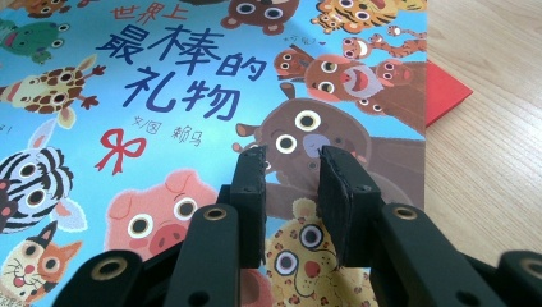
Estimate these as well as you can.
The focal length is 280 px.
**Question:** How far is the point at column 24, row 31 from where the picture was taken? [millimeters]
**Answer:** 171 millimeters.

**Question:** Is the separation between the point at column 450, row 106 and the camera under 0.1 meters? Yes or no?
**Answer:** No.

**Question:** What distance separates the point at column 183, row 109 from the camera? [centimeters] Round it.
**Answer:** 14 centimeters.

